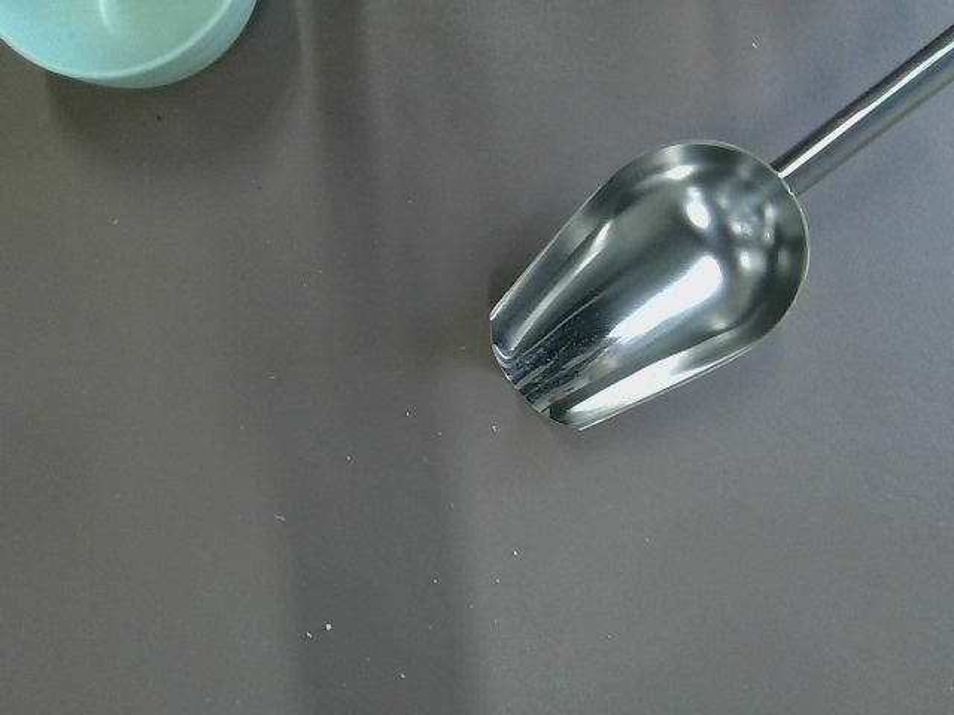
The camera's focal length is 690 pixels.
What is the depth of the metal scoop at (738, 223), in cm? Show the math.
Actual size ≈ 8.3 cm
Edges: (700, 142), (783, 317)
Apparent size = sqrt((783 - 700)^2 + (317 - 142)^2) = 194 px
Distance = focal length * actual size / apparent size = 690 * 8.3 / 194 = 29.5 cm
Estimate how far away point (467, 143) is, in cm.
34.4
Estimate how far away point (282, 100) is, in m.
0.351
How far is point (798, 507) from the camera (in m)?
0.334
